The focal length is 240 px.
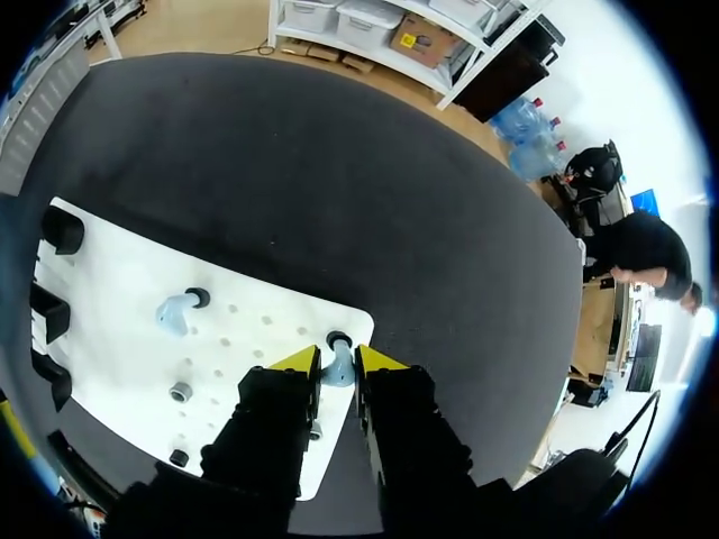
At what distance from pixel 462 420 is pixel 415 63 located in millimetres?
1570

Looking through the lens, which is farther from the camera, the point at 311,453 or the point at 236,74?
the point at 236,74

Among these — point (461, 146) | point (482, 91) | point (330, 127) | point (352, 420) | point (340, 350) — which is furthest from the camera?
point (482, 91)

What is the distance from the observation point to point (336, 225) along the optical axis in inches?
5.49

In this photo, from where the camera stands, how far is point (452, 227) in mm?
159

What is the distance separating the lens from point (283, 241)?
0.131 metres

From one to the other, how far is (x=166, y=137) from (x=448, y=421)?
0.302m

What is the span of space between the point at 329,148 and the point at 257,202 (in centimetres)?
6.0

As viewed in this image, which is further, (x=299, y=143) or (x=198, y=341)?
(x=299, y=143)

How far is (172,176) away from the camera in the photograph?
11.8cm

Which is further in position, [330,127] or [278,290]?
[330,127]

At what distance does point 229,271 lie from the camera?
11.6 centimetres

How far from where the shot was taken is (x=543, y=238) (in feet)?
0.637

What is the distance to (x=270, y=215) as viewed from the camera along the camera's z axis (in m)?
0.131

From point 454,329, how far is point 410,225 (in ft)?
0.259

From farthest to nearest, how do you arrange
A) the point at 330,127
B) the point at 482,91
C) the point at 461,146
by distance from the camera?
the point at 482,91 > the point at 461,146 > the point at 330,127

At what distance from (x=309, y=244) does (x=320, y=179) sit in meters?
0.042

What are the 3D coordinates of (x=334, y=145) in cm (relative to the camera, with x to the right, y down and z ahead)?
(-0.7, -7.8, 14.7)

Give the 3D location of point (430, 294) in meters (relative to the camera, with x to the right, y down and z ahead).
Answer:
(0.056, 0.022, 0.148)

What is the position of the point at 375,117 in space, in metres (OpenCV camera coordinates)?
(0.024, -0.112, 0.159)

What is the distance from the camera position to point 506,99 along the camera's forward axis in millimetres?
943

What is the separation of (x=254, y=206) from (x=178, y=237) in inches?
2.06

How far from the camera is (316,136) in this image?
145mm
